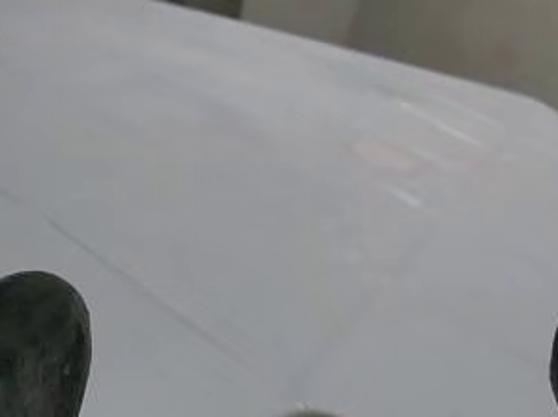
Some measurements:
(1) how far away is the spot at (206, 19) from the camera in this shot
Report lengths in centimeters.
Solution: 76.2 centimeters
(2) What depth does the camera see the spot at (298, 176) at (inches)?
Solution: 16.2 inches
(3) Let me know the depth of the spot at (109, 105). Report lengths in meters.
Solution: 0.430 meters
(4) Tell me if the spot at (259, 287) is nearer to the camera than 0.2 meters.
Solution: no
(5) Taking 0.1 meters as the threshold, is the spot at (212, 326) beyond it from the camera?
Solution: yes
